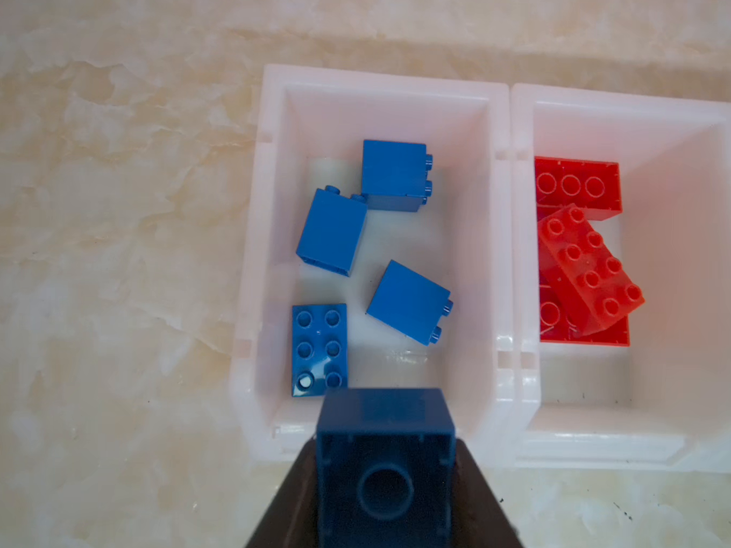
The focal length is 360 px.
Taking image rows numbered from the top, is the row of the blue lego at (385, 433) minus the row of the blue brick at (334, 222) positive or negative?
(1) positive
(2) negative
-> 1
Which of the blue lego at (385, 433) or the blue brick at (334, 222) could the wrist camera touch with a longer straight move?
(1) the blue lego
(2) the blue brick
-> 2
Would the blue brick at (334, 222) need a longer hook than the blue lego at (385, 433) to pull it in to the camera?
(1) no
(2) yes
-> 2
